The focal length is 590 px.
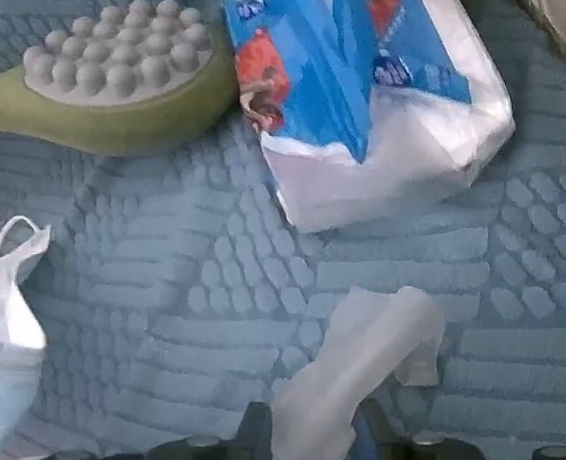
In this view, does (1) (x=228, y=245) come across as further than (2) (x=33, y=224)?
No

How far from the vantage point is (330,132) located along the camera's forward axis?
184mm

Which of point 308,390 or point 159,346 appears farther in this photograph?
point 159,346

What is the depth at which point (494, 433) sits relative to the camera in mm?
153

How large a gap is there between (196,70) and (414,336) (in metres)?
0.175

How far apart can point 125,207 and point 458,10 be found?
0.593 ft

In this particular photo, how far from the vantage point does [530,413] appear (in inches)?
5.95

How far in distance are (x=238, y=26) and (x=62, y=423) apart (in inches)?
7.72

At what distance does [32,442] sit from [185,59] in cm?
18.7

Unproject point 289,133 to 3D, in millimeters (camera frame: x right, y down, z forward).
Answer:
(2, -31, 188)

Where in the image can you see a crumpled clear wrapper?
(347, 372)

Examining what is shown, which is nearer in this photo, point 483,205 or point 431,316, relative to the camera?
point 431,316

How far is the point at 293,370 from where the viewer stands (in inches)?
7.69

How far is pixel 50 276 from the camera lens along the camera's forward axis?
290 mm

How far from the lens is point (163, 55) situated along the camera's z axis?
0.879 ft

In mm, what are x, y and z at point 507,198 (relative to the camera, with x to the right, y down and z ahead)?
(76, -12, 191)

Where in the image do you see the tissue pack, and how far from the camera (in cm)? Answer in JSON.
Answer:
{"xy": [355, 59], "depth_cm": 18.7}

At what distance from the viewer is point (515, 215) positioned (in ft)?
0.611

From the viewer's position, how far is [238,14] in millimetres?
265
